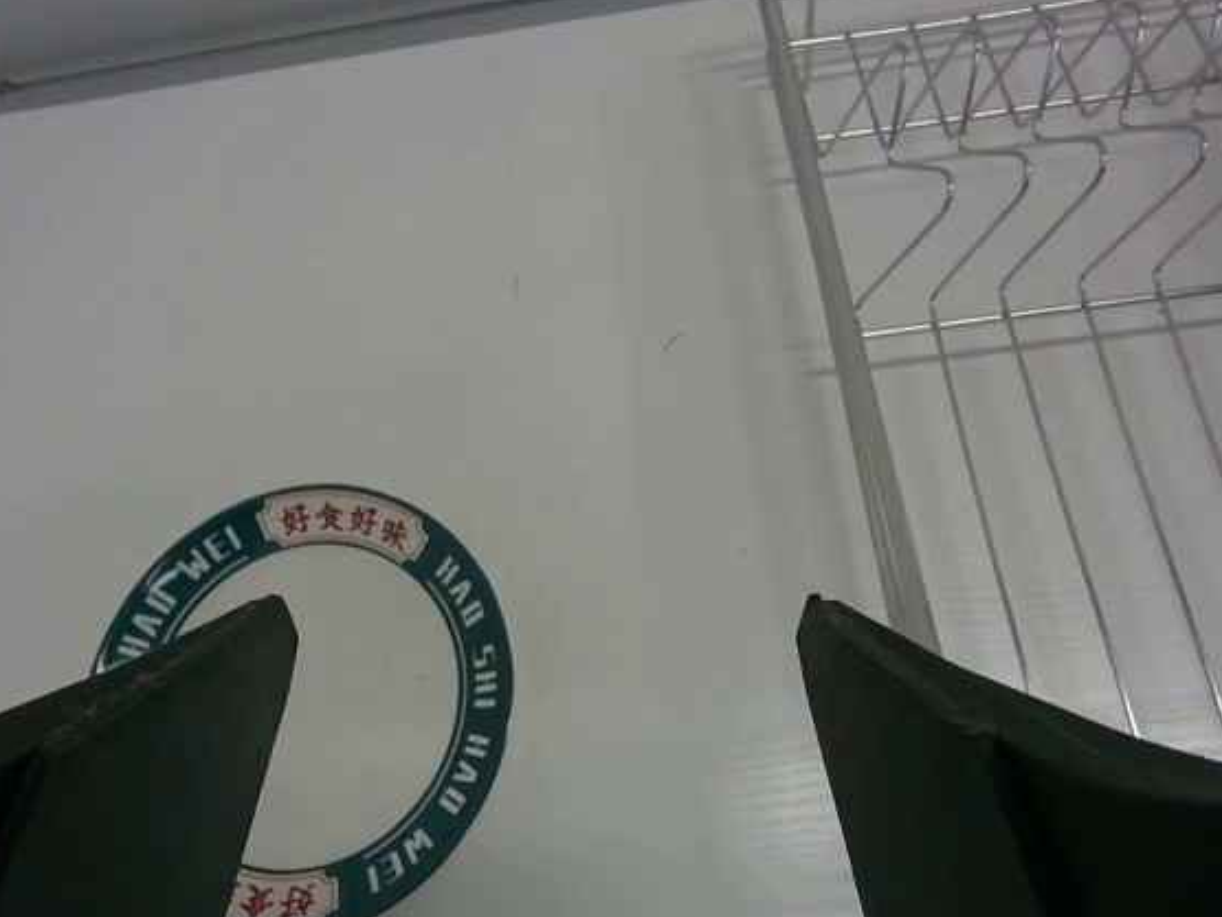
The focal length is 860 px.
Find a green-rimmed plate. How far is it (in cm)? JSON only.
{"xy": [379, 669], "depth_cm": 34.9}
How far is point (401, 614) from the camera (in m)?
0.356
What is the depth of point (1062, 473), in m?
0.346
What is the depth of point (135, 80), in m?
0.529
